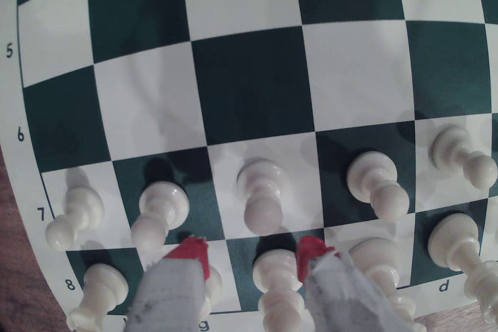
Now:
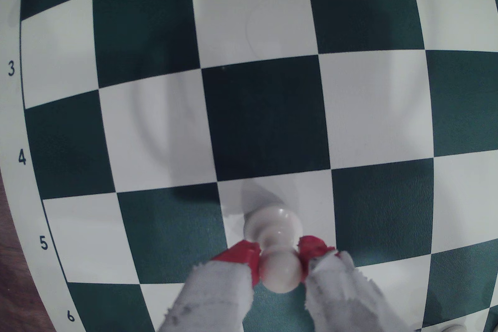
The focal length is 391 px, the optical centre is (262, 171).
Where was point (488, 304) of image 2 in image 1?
[489, 109]
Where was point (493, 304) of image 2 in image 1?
[494, 110]
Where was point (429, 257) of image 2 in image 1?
[403, 22]
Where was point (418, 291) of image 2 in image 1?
[401, 64]
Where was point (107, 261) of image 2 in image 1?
[65, 46]
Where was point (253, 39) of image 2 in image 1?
out of view
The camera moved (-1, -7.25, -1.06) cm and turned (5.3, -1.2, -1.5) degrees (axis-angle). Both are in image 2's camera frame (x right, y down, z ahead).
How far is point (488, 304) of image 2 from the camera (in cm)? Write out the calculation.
In image 1: (489, 109)
Lens distortion: too large to triangulate
Depth: about 13.8 cm
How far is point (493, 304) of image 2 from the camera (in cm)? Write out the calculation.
In image 1: (494, 110)
Lens distortion: too large to triangulate
Depth: about 13.8 cm
